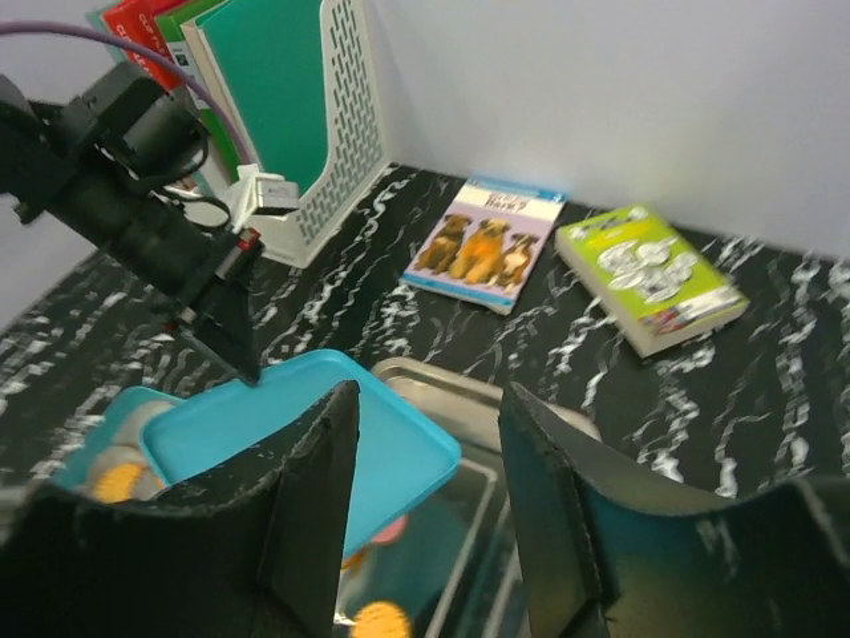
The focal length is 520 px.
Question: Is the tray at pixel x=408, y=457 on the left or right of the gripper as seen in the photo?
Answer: Left

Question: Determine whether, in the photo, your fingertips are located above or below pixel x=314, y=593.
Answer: Above

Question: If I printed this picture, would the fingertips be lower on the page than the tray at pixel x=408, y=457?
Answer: No

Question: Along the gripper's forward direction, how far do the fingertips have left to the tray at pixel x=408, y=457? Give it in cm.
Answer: 9.5 centimetres

